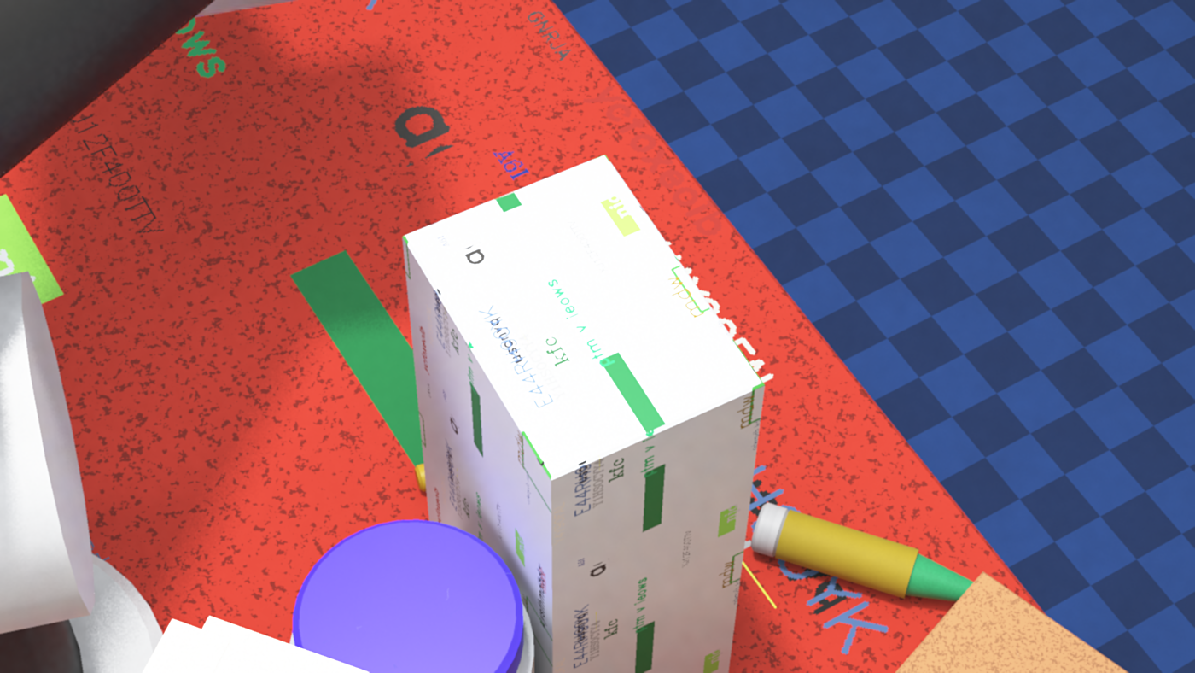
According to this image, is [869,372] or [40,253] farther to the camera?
[869,372]

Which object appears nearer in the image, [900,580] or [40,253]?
[900,580]

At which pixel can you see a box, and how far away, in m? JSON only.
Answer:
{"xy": [586, 422], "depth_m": 0.577}

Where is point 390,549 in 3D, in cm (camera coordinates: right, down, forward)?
(-5.8, 6.0, 63.7)

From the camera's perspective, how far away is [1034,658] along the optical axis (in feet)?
2.254

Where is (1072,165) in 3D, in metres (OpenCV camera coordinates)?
(0.362, -0.130, 1.733)

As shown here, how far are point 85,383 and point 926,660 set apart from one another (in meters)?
0.306

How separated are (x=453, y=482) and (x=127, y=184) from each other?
0.232 meters

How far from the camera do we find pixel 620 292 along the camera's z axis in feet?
1.972

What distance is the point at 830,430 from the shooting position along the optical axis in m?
0.781

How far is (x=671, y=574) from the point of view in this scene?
2.108 feet

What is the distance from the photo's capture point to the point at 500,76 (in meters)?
0.873

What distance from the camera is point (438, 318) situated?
611 millimetres

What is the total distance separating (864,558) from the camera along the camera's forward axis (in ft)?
2.407

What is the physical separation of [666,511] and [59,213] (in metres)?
0.321

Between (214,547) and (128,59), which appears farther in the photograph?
(214,547)

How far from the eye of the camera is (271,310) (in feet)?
2.649

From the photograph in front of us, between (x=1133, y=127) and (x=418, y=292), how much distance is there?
4.051ft
